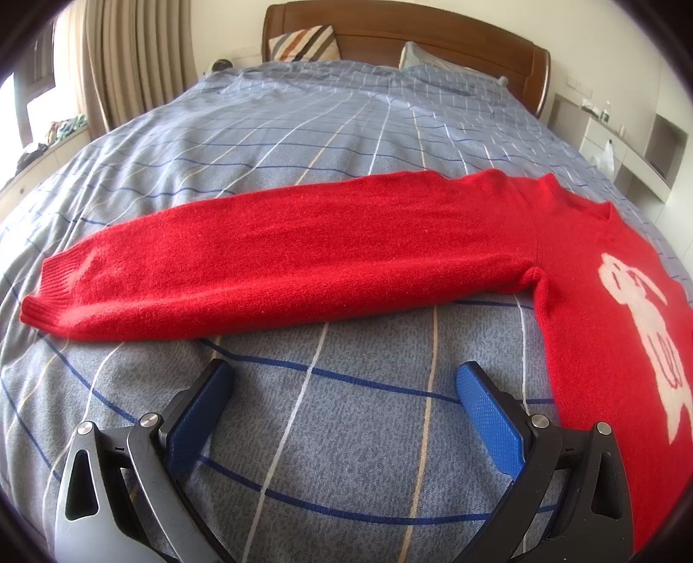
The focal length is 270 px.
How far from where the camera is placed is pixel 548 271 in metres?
0.130

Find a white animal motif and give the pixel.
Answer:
[655,332]

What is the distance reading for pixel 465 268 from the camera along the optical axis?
0.116 m

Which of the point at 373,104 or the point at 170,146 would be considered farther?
the point at 373,104

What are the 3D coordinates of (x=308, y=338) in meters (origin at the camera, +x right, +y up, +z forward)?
(-0.013, -0.019, 0.101)

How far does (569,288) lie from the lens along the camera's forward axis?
121mm

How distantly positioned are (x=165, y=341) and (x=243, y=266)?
0.165 ft

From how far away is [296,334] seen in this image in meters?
0.101

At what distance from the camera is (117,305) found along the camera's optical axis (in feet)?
0.301

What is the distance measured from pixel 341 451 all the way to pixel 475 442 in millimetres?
47

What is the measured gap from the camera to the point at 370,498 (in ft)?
0.206

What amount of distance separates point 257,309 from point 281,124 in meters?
0.285

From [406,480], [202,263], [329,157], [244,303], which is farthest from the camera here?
[329,157]

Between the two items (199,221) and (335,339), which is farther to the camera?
(199,221)

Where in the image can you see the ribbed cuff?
(48, 294)

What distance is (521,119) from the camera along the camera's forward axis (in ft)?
2.366

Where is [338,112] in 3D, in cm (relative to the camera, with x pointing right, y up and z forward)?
(-0.7, 28.3, 36.6)

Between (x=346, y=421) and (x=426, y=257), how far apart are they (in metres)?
0.088

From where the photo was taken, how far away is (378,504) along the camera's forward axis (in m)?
0.061
